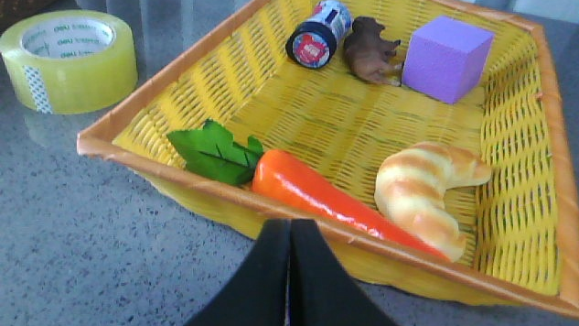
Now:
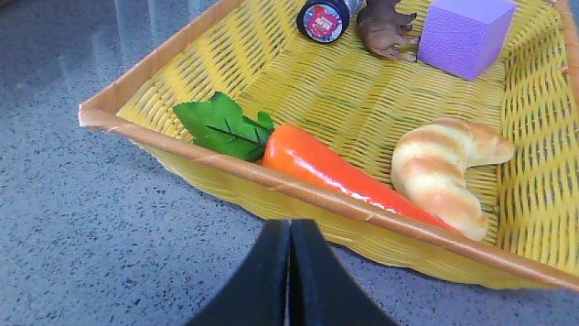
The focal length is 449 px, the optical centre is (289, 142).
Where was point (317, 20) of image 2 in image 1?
[306, 47]
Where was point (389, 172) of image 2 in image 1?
[373, 193]
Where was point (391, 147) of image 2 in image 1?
[376, 169]
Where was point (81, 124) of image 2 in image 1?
[80, 152]
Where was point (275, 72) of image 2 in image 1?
[265, 96]
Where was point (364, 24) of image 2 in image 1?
[350, 50]
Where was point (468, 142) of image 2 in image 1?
[448, 165]
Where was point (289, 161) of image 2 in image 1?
[277, 185]
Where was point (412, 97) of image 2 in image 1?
[396, 120]
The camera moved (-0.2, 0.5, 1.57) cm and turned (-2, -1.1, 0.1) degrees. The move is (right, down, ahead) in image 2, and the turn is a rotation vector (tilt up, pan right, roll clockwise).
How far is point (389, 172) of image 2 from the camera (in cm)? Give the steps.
In image 1: (373, 193)
Lens distortion: small
Without the rotation = (373, 193) rotated by (2, 1.1, -0.1) degrees = (382, 177)
Shift in x = 382 - 389 = -7 px, too small to triangulate
Estimated depth ≈ 33.6 cm
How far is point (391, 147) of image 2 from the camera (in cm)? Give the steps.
In image 1: (376, 169)
Lens distortion: small
Without the rotation = (376, 169) rotated by (2, 1.1, -0.1) degrees = (385, 153)
Shift in x = 385 - 391 = -6 px, too small to triangulate
Estimated depth ≈ 35.7 cm
